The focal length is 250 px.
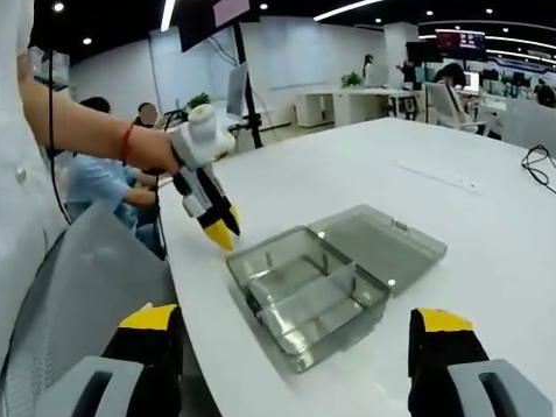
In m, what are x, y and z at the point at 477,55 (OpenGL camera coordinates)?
(2.027, 1.581, -1.524)

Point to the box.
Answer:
(307, 283)

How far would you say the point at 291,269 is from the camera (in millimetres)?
325

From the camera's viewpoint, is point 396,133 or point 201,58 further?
point 201,58

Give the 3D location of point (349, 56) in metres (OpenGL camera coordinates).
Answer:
(1.715, 3.789, -5.101)

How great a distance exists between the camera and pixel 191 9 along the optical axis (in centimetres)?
83.7

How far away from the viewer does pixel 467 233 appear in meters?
0.305

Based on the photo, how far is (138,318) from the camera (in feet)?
0.414

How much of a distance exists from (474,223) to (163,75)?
532.2 cm

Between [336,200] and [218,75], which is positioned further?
[218,75]

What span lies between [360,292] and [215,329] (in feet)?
0.559

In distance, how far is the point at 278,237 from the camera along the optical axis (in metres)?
0.320

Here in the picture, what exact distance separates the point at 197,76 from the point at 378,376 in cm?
530.8

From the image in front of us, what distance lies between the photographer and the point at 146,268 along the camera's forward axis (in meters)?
0.323

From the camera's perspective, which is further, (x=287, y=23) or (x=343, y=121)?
(x=287, y=23)

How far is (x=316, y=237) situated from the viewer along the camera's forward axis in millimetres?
313

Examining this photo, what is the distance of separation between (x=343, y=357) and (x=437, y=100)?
2203 mm

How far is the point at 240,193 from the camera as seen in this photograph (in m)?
0.579
